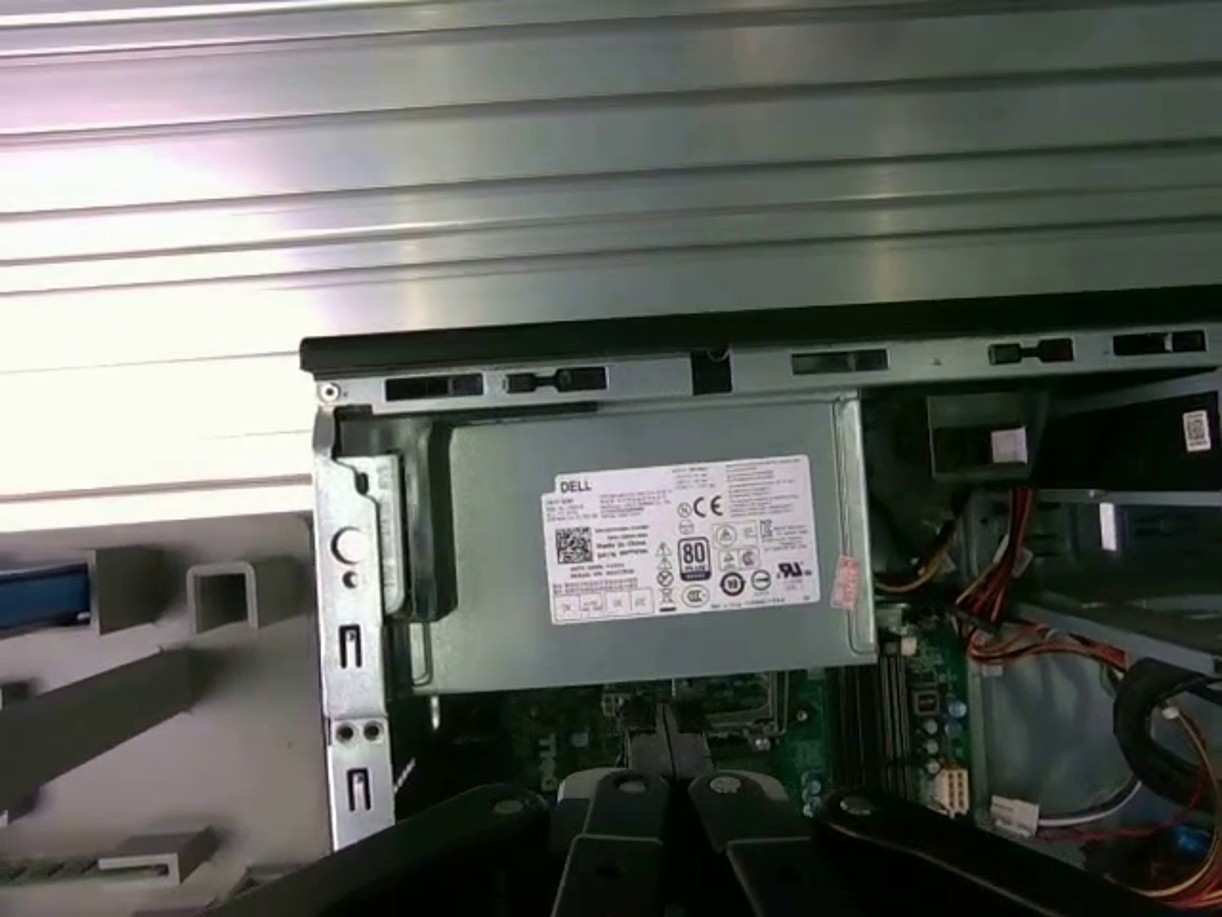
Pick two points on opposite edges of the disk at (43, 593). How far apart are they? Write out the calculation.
True span ≈ 2.5 cm
Edges: (41, 568), (47, 626)
Apparent span = sqrt((47 - 41)^2 + (626 - 568)^2) = 58 px
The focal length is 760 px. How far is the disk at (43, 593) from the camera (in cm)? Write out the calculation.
Depth = focal length * true span / apparent span = 760 * 2.5 / 58 = 32.8 cm
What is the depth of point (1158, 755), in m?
0.318
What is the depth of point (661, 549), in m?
0.215
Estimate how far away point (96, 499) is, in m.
0.368
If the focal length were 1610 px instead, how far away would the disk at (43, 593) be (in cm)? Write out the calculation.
Depth = focal length * true span / apparent span = 1610 * 2.5 / 58 = 69.4 cm
